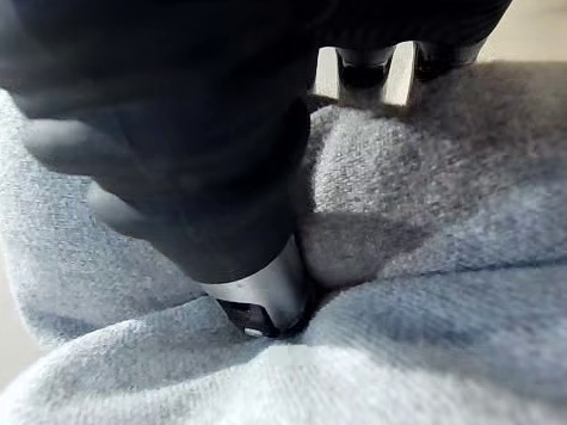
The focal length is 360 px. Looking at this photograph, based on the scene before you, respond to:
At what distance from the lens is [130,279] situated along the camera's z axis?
0.094 m

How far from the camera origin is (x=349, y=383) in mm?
69

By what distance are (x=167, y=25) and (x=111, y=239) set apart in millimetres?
62

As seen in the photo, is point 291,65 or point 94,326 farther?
point 94,326

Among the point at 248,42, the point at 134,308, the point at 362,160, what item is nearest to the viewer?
the point at 248,42

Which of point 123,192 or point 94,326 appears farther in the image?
point 94,326

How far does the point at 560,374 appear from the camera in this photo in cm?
5.8

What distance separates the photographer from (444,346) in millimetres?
67

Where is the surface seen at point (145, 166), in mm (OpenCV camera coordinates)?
(-21, -7, 57)

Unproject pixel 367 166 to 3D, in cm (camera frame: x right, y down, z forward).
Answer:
(1.8, -1.0, 7.6)

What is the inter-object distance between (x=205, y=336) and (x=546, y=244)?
0.266 ft

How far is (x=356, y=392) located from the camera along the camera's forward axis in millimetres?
67

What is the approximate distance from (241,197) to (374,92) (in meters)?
0.087

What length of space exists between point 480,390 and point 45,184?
0.102 metres

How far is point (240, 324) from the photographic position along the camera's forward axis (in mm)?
90

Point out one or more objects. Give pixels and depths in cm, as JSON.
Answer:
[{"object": "cushion", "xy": [462, 380], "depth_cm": 6.2}]

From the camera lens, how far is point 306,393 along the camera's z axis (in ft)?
0.233

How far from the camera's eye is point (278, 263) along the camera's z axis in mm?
75
